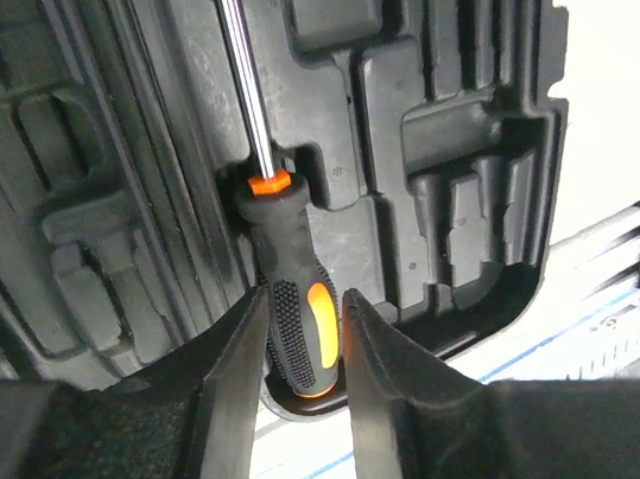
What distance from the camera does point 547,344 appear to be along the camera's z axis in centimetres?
30.3

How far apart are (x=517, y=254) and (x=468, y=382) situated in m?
0.16

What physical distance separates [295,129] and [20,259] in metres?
0.10

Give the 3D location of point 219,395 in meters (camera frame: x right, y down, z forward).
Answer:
(-0.016, 0.024, 0.071)

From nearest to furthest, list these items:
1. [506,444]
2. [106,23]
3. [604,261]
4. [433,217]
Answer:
1. [506,444]
2. [106,23]
3. [433,217]
4. [604,261]

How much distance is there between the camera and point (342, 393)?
0.20 m

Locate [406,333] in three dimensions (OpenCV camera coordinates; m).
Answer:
(0.041, 0.045, 0.219)

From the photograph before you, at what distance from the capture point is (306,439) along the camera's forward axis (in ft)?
0.81

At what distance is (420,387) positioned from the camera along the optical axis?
7.3 centimetres

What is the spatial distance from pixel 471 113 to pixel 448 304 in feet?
0.31

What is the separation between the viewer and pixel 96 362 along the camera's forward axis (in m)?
0.17

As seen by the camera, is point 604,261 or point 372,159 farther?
point 604,261

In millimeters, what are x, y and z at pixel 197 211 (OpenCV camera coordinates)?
(-40, -9, 150)

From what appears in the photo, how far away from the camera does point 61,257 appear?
0.462 ft

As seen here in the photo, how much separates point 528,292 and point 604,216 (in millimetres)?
96

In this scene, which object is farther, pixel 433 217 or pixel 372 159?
pixel 433 217

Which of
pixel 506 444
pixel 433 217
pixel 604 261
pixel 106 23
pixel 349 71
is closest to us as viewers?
pixel 506 444

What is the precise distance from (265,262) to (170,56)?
73 mm

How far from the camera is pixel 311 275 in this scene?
0.17m

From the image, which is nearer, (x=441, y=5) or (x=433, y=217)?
(x=441, y=5)

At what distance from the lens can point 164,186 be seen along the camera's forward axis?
5.56 inches

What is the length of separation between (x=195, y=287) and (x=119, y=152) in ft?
0.18

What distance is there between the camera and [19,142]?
0.439 feet
